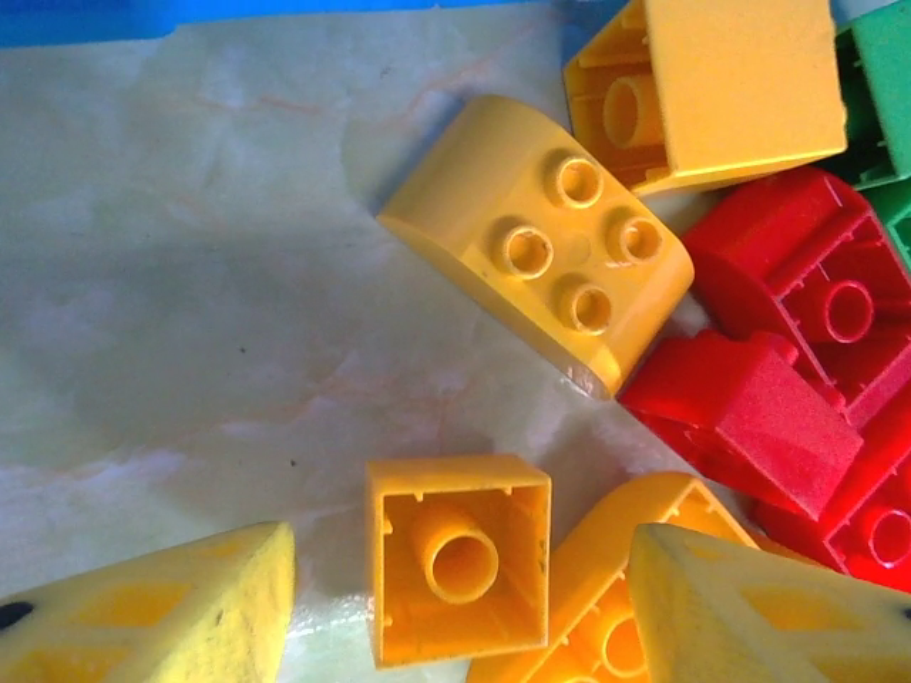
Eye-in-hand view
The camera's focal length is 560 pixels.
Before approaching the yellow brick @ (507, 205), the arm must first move 0.01 metres to the right and 0.04 metres up.
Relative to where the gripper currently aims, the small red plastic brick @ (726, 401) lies 0.05 metres to the right and 0.01 metres up.
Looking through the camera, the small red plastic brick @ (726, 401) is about 0.10 metres away.
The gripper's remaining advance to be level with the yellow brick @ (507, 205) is 0.03 metres.
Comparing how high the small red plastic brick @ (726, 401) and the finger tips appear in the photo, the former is higher.
